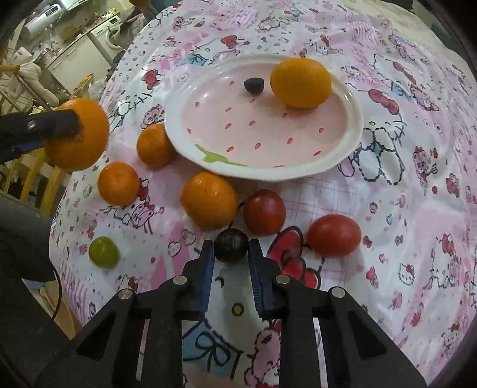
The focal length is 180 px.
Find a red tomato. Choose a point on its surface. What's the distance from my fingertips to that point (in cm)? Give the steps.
Where the fingertips would meet: at (232, 249), depth ≈ 12.9 cm
Red tomato: at (264, 212), depth ≈ 12.0 cm
Forward = object depth - fingertip depth = 12.0 - 12.9 = -0.9 cm
Right of the fingertips ≈ 2.1 cm
Down from the fingertips ≈ -2.8 cm
Straight-line distance = sqrt(forward^2 + right^2 + down^2) = sqrt((-0.9)^2 + 2.1^2 + (-2.8)^2) = 3.6 cm
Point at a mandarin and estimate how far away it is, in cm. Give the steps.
Pixel: (209, 204)
Edges: (193, 177), (228, 224)
Size in pixels = sqrt((228 - 193)^2 + (224 - 177)^2) = 59 px
Actual size ≈ 4.1 cm
Distance = focal length * actual size / size in pixels = 180 * 4.1 / 59 = 12.5 cm
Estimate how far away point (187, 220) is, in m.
0.15
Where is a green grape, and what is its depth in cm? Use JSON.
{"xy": [103, 252], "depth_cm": 12.8}
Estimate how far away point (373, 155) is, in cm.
12.9
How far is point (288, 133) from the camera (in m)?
0.16
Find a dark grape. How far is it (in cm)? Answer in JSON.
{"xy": [231, 245], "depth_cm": 11.6}
